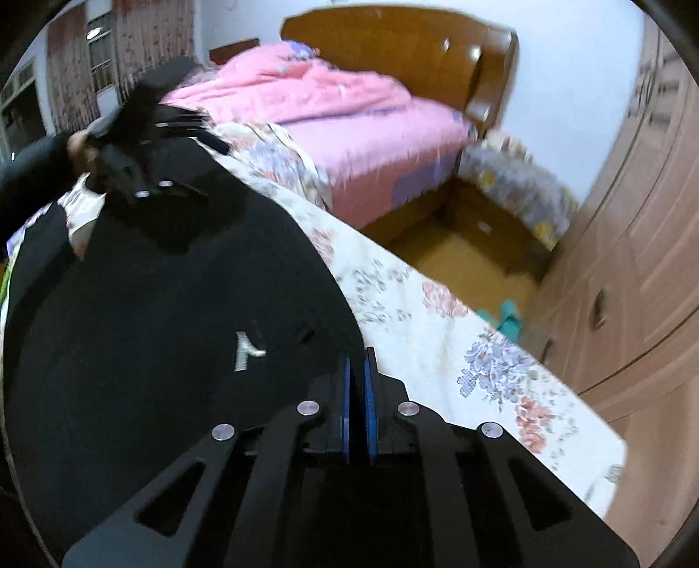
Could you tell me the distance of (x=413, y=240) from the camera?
127.1cm

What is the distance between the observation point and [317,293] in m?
0.186

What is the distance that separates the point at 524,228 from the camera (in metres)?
0.966

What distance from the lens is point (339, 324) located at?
0.572 ft

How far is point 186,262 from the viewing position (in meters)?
0.200

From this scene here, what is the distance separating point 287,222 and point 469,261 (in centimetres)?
120.4

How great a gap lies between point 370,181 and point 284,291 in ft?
1.961

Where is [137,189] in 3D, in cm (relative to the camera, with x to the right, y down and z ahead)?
(-19.5, -9.0, 17.4)

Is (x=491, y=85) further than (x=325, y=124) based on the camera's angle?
Yes

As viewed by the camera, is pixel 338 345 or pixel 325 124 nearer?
pixel 338 345

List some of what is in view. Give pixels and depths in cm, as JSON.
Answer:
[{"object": "flowered sheet", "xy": [437, 345], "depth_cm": 18.4}, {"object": "small white logo", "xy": [247, 350], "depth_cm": 16.4}, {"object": "pink quilt", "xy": [315, 101], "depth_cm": 79.0}]

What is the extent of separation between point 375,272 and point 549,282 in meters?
1.035

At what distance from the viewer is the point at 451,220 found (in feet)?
4.239

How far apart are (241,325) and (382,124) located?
86.4 cm

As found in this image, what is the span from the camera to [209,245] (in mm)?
212

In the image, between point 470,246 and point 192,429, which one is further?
point 470,246

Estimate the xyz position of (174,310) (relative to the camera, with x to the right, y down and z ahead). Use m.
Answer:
(-0.136, 0.016, 0.172)

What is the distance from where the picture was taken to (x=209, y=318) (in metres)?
0.174
